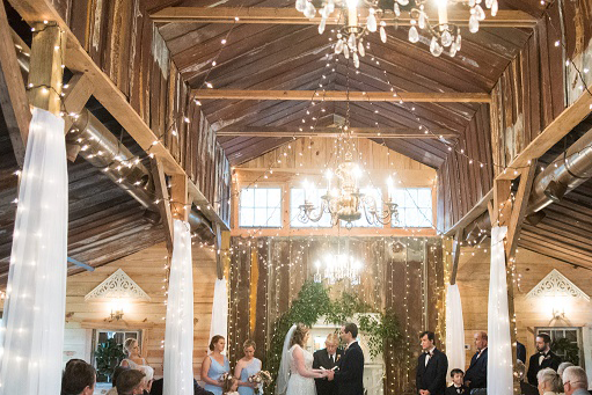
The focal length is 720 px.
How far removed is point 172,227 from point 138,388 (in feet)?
8.58

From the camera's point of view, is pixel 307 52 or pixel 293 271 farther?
pixel 293 271

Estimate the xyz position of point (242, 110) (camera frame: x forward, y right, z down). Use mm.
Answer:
(10956, -803, -1318)

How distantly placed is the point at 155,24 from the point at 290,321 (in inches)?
239

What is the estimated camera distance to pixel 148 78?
23.4ft

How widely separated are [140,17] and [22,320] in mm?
3769

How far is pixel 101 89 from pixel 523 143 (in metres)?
4.35

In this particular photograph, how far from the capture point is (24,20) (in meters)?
4.64

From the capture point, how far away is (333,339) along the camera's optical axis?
964 centimetres

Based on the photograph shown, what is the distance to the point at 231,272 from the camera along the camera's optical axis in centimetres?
1260

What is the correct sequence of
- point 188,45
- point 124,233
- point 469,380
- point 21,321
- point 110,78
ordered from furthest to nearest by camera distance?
point 124,233 → point 469,380 → point 188,45 → point 110,78 → point 21,321

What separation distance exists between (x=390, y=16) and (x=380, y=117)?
5656 millimetres

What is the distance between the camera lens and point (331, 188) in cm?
901

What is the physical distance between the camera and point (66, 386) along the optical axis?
4.88 m

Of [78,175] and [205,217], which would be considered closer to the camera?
[78,175]

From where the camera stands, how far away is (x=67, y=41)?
16.2 feet

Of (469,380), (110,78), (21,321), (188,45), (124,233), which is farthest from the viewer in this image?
(124,233)

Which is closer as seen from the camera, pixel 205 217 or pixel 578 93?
pixel 578 93

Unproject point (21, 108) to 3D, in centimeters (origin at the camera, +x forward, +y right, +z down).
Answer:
(417, -157, -51)

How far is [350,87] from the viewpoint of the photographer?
36.9 feet

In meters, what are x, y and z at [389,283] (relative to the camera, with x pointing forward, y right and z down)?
(12.33, 1.62, 1.47)

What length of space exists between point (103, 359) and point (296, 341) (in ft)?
17.2

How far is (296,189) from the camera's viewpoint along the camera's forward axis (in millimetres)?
13288
